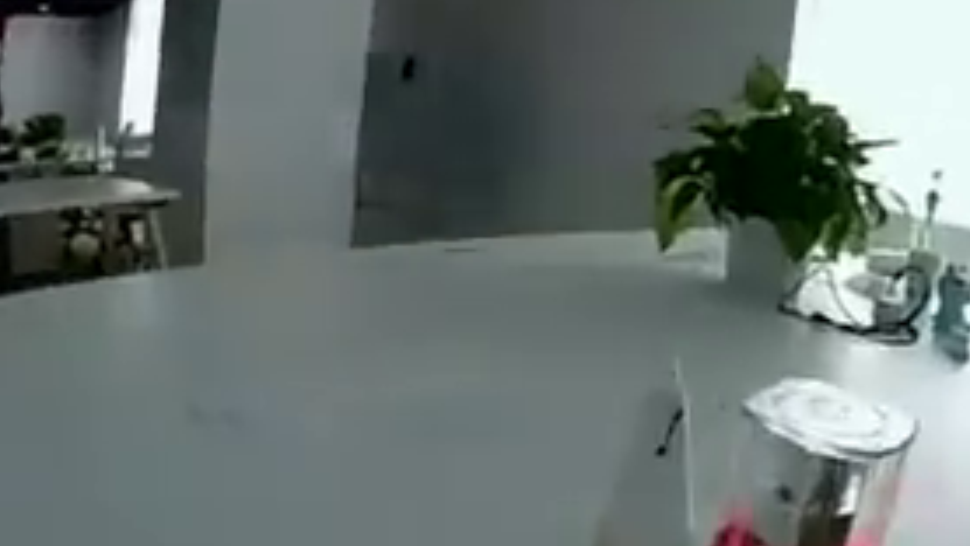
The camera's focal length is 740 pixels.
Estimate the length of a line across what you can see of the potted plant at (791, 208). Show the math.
Physical size ≈ 31.5 cm
Endpoints: (694, 139), (851, 251)
Apparent size = √((851 − 694)² + (251 − 139)²) = 193 px
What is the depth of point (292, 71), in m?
2.403
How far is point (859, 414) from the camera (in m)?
0.164
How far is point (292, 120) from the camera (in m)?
2.479
